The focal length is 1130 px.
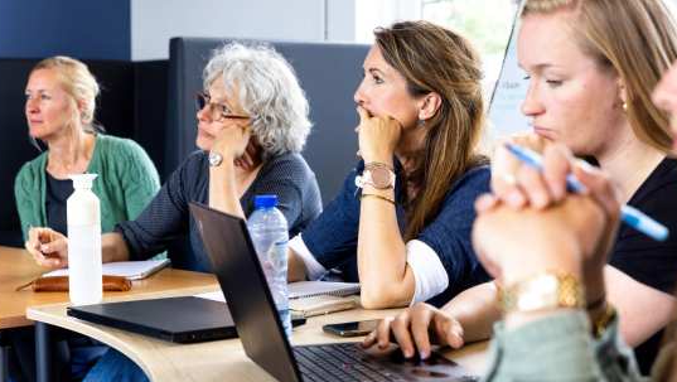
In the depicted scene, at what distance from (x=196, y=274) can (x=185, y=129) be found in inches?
41.5

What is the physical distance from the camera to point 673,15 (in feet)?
5.08

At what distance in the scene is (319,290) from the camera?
2088 millimetres

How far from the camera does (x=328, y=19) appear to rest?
4.54m

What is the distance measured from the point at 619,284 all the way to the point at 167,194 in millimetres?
1605

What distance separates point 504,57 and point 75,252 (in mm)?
1805

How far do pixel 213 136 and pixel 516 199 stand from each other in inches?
76.5

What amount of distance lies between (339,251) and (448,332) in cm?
82

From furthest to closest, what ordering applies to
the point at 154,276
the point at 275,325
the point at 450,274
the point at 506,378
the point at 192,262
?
1. the point at 192,262
2. the point at 154,276
3. the point at 450,274
4. the point at 275,325
5. the point at 506,378

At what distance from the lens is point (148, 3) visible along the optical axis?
16.4 ft

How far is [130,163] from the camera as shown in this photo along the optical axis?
3473mm

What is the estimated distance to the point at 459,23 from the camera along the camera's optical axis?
4.31 meters

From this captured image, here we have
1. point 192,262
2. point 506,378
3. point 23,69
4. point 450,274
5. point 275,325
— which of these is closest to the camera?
point 506,378

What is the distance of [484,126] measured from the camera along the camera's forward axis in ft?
7.30

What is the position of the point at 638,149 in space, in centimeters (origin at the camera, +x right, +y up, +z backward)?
(42, 6, -158)

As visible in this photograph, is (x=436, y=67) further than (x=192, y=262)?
No

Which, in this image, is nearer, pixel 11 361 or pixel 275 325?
pixel 275 325

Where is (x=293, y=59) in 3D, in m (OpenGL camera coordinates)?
(-0.15, 0.42, -3.66)

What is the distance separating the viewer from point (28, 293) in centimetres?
227

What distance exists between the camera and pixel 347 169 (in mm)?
3787

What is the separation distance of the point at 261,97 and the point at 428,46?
73cm

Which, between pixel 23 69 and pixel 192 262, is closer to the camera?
pixel 192 262

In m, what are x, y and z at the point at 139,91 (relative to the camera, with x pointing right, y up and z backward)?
(-0.77, 0.39, -4.39)
